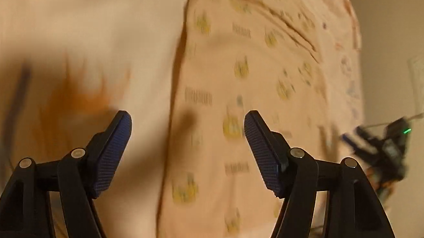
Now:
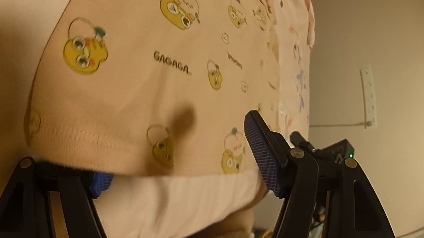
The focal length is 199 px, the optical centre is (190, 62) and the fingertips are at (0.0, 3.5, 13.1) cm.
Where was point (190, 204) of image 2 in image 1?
out of view
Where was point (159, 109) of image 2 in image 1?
[231, 203]
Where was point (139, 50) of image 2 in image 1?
[215, 173]
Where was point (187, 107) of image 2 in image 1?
[250, 192]
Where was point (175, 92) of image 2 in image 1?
[241, 187]
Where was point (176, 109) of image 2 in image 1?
[242, 197]
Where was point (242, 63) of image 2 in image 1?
[292, 131]
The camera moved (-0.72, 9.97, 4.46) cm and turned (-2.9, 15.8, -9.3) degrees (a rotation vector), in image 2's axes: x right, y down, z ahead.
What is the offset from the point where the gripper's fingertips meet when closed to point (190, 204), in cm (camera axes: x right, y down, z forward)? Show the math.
Same point in image 1: out of view, so can't triangulate
Depth by eye ~ 12.9 cm
Right of the camera ~ 0.0 cm
Down from the camera ~ 11.3 cm
From the fingertips = (right, down, depth) - fingertips = (0.0, 11.3, 12.9) - (0.0, 3.5, 13.1) = (0.0, 7.8, -0.2) cm
Between the fingers? no
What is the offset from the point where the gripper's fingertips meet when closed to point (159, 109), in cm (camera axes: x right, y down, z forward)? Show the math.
Same point in image 1: (231, 203)
Lens distortion: too large to triangulate
Depth by eye ~ 12.1 cm
Right of the camera = (x - centre x) * depth / focal length = (159 - 190) * 12.1 / 199 = -1.9 cm
Down from the camera = (y - centre y) * depth / focal length = (109 - 62) * 12.1 / 199 = 2.9 cm
From the fingertips = (right, down, depth) - fingertips = (-1.9, 2.9, 12.1) - (0.0, 3.5, 13.1) = (-1.9, -0.6, -1.0) cm
Between the fingers? yes
